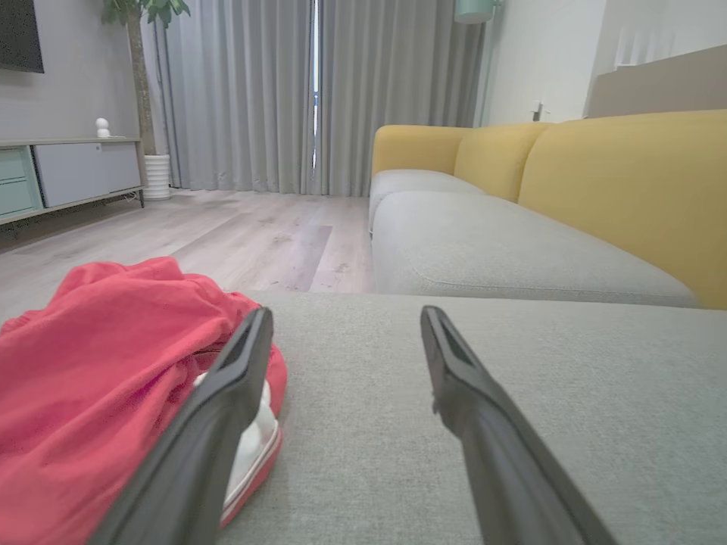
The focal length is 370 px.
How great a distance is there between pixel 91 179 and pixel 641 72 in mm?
2747

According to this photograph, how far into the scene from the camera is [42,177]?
5.762ft

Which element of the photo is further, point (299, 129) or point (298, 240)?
point (299, 129)

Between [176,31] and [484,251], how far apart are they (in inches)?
148.86

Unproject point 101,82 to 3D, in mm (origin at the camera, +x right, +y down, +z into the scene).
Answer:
(-1924, -1403, 2626)

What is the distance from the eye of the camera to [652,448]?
9.65 inches

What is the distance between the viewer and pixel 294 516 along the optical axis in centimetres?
19.1

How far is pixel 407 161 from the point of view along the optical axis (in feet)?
9.22

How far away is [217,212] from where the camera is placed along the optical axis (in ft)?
8.75

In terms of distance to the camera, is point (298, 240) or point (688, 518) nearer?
point (688, 518)

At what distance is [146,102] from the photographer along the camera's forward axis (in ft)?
9.20

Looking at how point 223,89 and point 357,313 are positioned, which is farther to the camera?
point 223,89

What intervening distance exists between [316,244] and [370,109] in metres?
2.03

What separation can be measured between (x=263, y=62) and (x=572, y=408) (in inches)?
150.17

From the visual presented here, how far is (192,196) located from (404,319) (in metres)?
3.28

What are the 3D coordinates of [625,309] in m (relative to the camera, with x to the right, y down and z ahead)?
(0.336, 0.048, 0.484)

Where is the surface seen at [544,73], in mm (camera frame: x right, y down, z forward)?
(1022, -1123, 2157)

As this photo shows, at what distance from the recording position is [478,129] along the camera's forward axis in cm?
246.6

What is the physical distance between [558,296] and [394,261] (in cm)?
33.1

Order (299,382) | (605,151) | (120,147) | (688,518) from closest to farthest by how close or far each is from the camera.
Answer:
(688,518)
(299,382)
(605,151)
(120,147)

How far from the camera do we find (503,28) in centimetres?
284.5

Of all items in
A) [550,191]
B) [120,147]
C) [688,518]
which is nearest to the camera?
[688,518]

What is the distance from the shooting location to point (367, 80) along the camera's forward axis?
341.1cm
